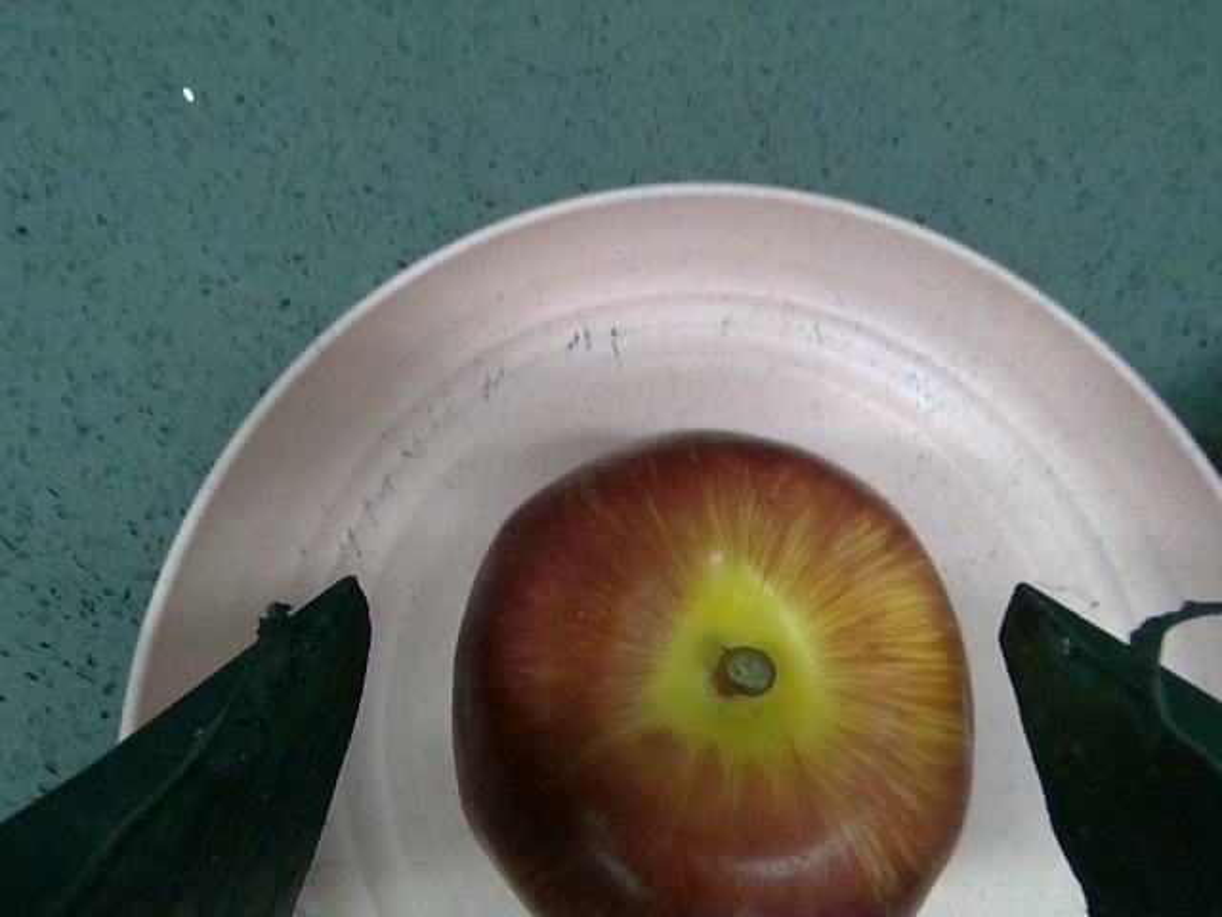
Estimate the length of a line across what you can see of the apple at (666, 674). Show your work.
Real size ≈ 6.7 cm
Edges: (455, 674), (967, 674)
Size in the image = 967 - 455 = 512 px
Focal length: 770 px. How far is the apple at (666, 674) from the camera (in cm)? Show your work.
Distance from the camera = focal length · real size / size in the image = 770 · 6.7 / 512 = 10.1 cm
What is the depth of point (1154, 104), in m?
0.24
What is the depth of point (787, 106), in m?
0.22
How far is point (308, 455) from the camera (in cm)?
15.5
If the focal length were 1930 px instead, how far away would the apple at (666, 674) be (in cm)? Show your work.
Distance from the camera = focal length · real size / size in the image = 1930 · 6.7 / 512 = 25.3 cm
